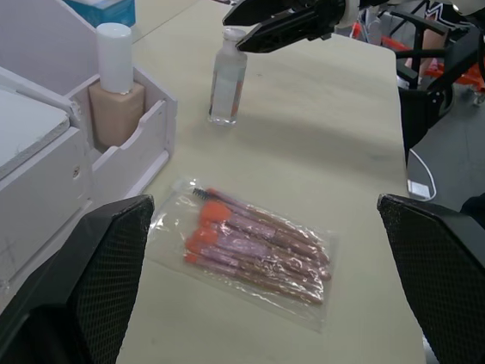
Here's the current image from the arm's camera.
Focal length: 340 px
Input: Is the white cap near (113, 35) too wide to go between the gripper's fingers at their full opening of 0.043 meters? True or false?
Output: False.
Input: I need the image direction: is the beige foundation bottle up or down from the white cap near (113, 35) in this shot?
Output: Down.
